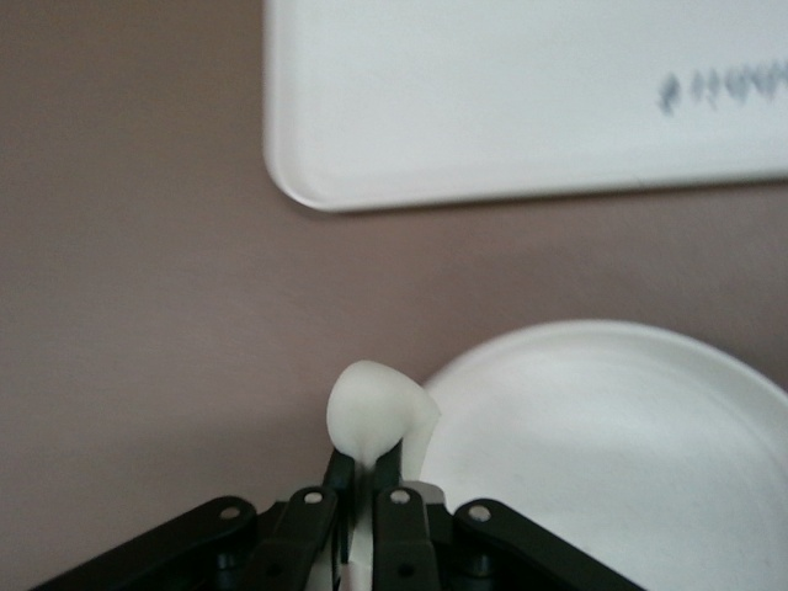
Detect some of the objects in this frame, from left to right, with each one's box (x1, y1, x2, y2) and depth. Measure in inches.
- white rectangular tray: [265, 0, 788, 211], 9.3 in
- white round plate: [421, 321, 788, 591], 7.7 in

